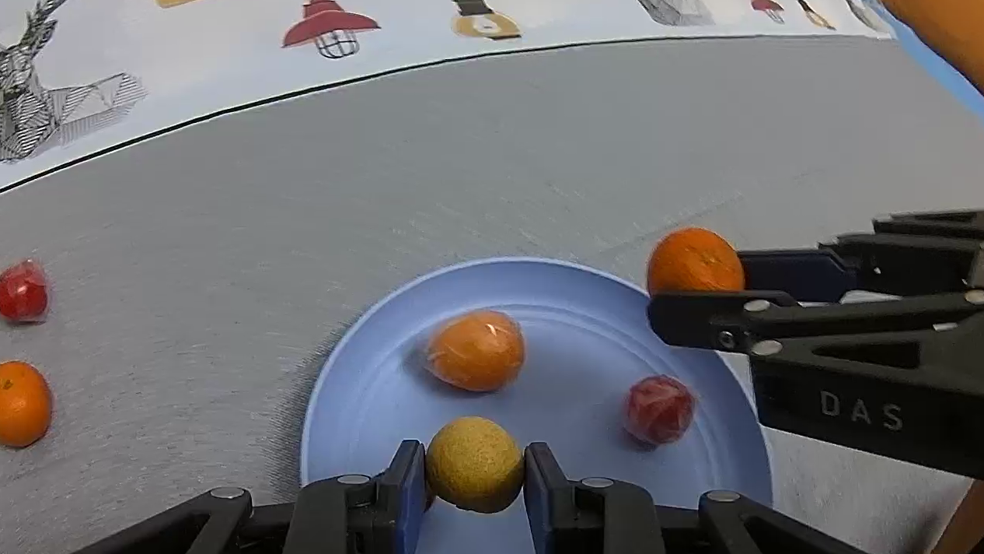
**The grey cloth at pixel (573, 169) is the goal; which way does the wrapped orange fruit at pixel (476, 350) move relative to the camera: farther or closer?
A. closer
B. farther**
B

**In camera-relative terms, what left/right, up/down and forward/back movement carries the blue plate at pixel (371, 386) to the position of the wrapped red fruit at pixel (659, 409)?
A. right by 12 cm, down by 1 cm and back by 1 cm
B. left by 12 cm, down by 1 cm and back by 1 cm**
A

**quick one: in the image, would the grey cloth at pixel (573, 169) go down or up to get to the wrapped red fruit at pixel (659, 409)?
A. down
B. up**
A

**Looking at the picture, is the grey cloth at pixel (573, 169) down or up from the wrapped orange fruit at pixel (476, 350)? Just say which.
A. down
B. up**
B

**Taking the grey cloth at pixel (573, 169) as the fixed target, in which direction, right or left, must the blue plate at pixel (371, 386) travel within the frame?
A. left
B. right**
B

**in this photo, which way does the wrapped red fruit at pixel (659, 409) have to slide to end up at the wrapped orange fruit at pixel (476, 350): right or left?
A. left
B. right**
A

